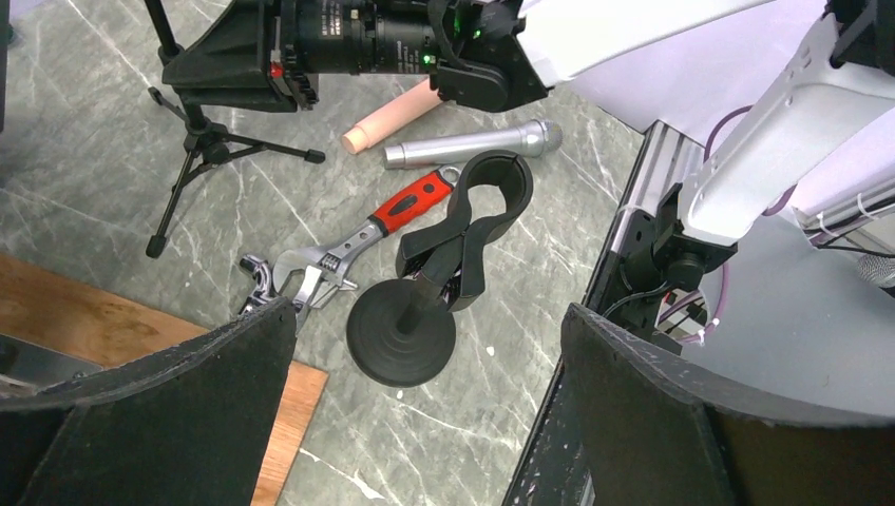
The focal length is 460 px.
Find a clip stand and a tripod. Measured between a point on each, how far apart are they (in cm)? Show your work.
Clip stand: at (401, 337), depth ≈ 44.6 cm
Tripod: at (201, 137), depth ≈ 42.0 cm
Difference across the image ≈ 26.5 cm
Depth difference = 44.6 - 42.0 = 2.6 cm
Total distance = √(difference across the image² + depth difference²) = √(26.5² + 2.6²) = 26.6 cm
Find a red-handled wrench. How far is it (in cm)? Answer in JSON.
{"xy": [348, 248], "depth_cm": 47.6}
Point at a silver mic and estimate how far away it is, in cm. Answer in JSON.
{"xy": [470, 142], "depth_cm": 55.5}
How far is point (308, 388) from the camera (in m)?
0.41
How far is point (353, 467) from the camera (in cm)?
40.3
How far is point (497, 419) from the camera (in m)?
0.46
